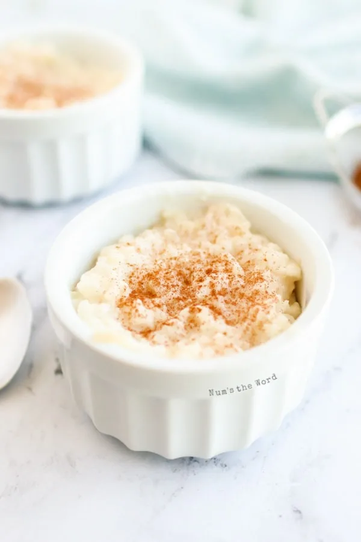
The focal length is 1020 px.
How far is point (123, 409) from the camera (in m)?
0.32
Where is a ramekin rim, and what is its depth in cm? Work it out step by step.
Pixel: (210, 362)
Edge pixels: (47, 295), (333, 283)
Span in pixels = √((333 − 47)² + (295 − 283)²) = 286 px
Real span ≈ 8.9 cm
Distance = focal length × real span / span in pixels = 1020 × 8.9 / 286 = 31.7 cm
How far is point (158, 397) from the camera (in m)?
0.31
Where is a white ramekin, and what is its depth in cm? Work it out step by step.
Pixel: (187, 385)
Edge pixels: (83, 212), (266, 431)
Span in pixels = √((266 − 83)² + (431 − 212)²) = 285 px
Real span ≈ 9.0 cm
Distance = focal length × real span / span in pixels = 1020 × 9.0 / 285 = 32.2 cm
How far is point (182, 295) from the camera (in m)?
0.35
